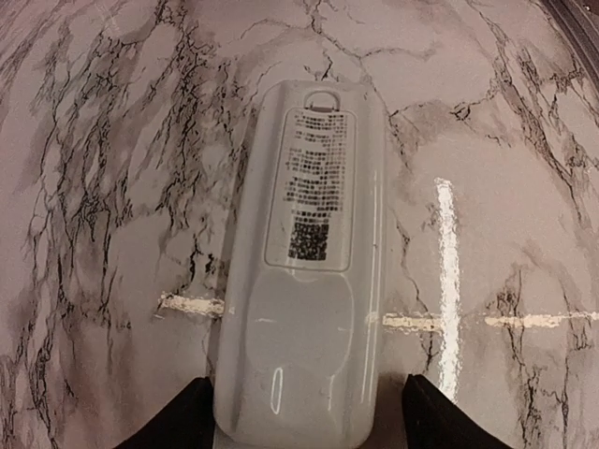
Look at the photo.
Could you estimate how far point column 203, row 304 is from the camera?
0.107 m.
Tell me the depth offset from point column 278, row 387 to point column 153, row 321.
0.024 m.
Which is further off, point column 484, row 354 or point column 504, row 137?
Point column 504, row 137.
